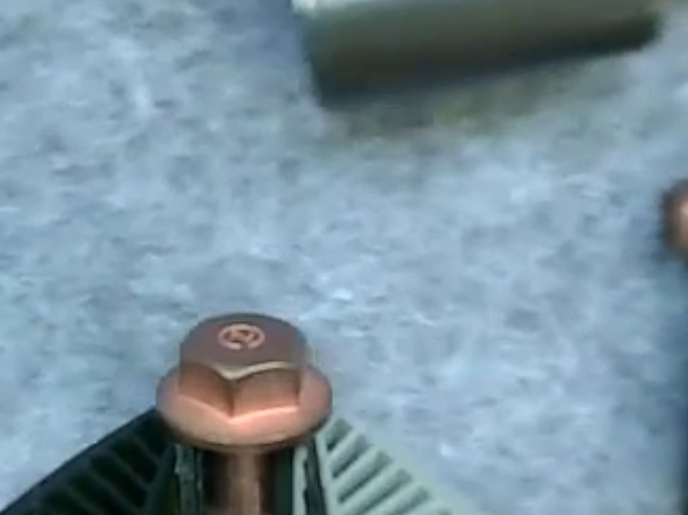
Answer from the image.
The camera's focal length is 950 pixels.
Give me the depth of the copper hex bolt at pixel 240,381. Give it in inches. 4.1in.
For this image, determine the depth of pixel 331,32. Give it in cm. 9.0cm.
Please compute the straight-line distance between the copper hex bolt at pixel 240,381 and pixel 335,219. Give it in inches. 0.9in.
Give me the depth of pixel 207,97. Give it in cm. 10.6cm.
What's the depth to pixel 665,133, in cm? 11.1cm.
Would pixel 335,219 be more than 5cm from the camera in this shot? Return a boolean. True
